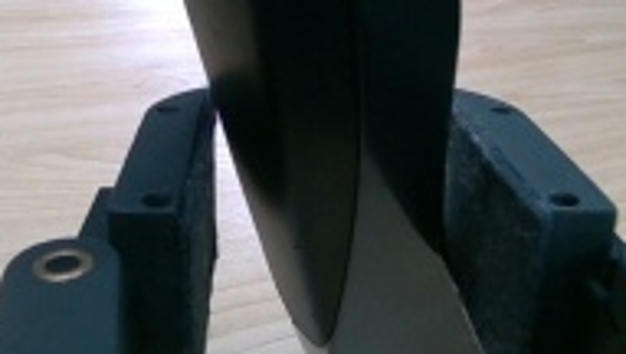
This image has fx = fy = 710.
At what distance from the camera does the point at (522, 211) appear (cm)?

8 cm

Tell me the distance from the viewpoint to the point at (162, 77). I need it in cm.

41 cm

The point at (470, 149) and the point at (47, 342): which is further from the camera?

the point at (470, 149)

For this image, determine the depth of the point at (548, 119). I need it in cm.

48 cm

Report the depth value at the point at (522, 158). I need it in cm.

9 cm

